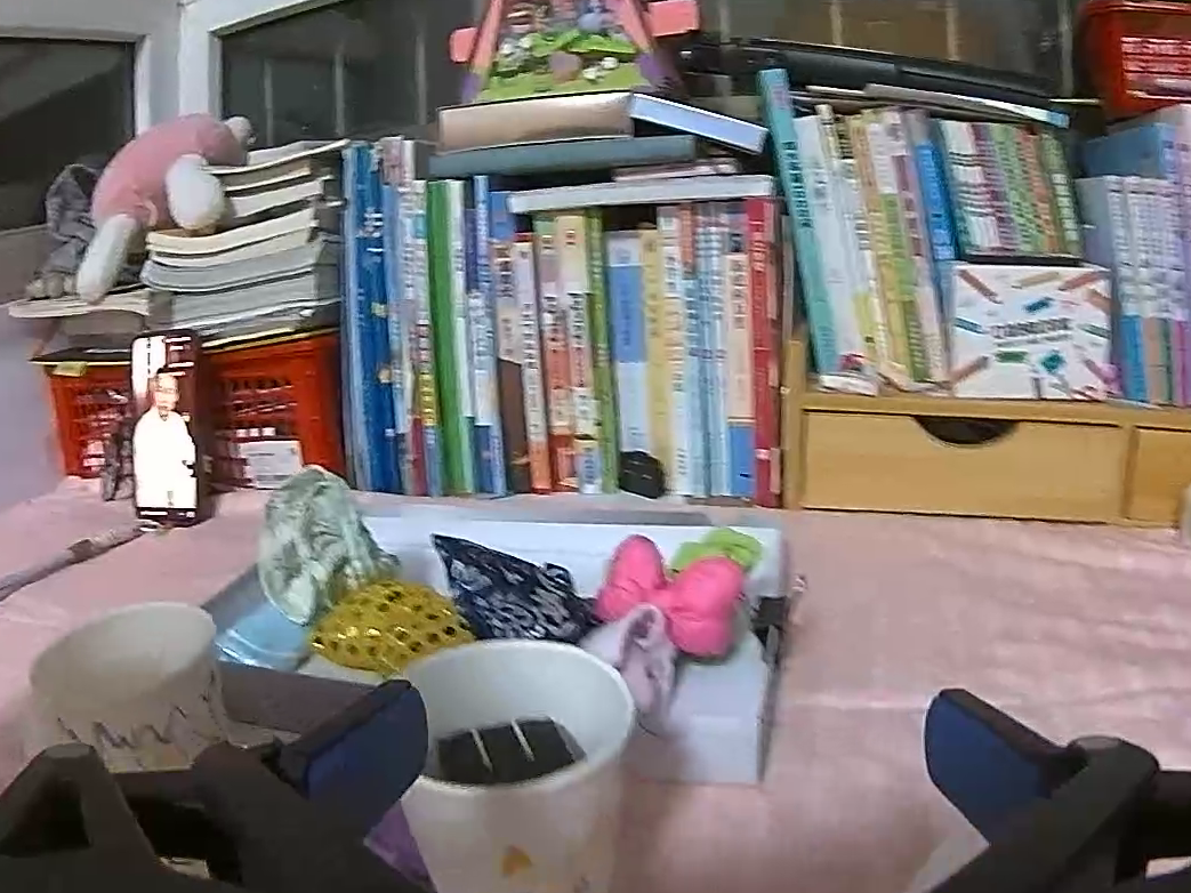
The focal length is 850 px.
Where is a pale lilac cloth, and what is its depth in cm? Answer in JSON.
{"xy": [1140, 637], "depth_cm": 41.1}
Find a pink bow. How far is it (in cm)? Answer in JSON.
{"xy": [702, 596], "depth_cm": 37.5}
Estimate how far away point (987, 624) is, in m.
0.44
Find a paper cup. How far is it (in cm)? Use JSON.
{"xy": [151, 694], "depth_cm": 23.2}
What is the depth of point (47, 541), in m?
0.58
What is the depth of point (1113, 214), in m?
0.53
